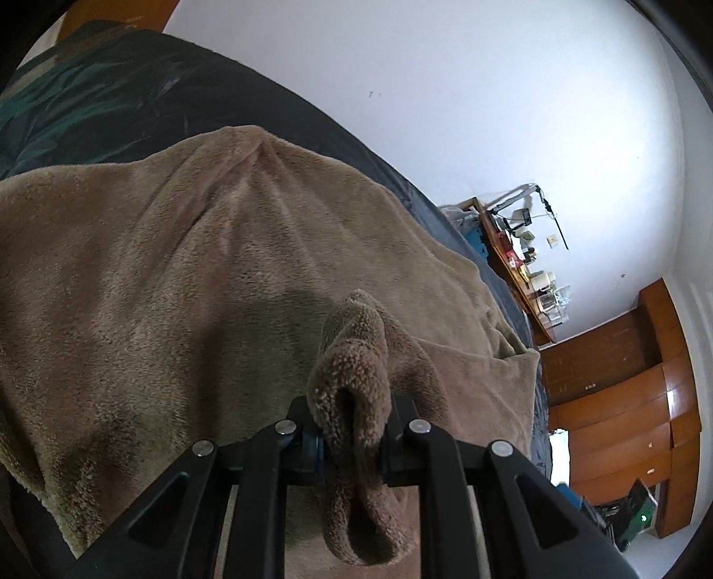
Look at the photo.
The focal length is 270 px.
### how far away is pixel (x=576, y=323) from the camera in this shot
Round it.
110 in, roughly.

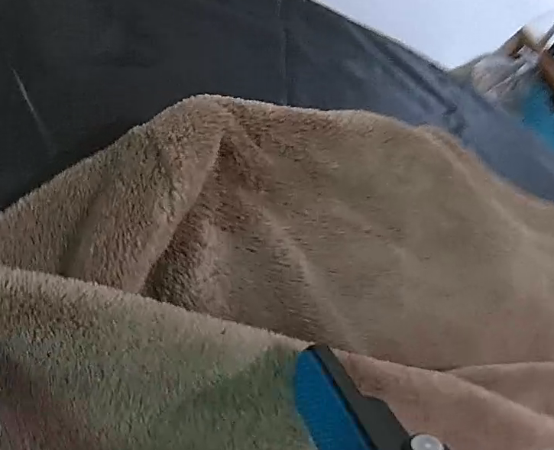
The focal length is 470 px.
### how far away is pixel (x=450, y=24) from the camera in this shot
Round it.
59 in, roughly.

